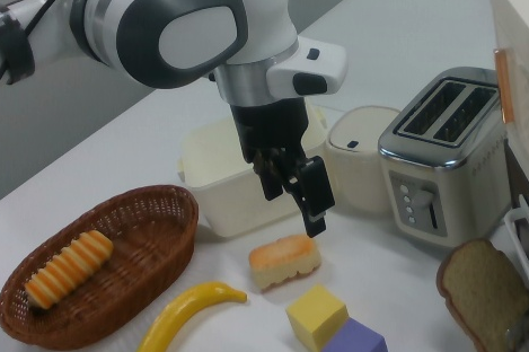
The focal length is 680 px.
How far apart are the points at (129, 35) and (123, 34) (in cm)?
0.4
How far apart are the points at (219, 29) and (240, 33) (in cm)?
2.5
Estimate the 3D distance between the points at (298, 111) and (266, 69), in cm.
6.8
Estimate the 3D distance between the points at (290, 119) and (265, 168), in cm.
12.8
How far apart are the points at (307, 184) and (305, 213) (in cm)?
5.0
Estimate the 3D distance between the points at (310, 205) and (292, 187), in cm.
3.2
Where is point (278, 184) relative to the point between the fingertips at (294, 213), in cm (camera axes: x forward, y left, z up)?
2.7, 2.2, 3.0
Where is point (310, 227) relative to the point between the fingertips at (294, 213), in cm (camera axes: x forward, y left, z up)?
-4.8, -2.1, -0.7
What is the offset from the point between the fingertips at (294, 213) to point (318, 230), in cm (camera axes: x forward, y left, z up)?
-4.9, -2.9, -1.0
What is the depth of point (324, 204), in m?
0.695
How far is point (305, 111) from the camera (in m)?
0.696
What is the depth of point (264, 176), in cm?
78.4
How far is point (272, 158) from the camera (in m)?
0.709
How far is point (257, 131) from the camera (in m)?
0.673
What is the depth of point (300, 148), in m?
0.696
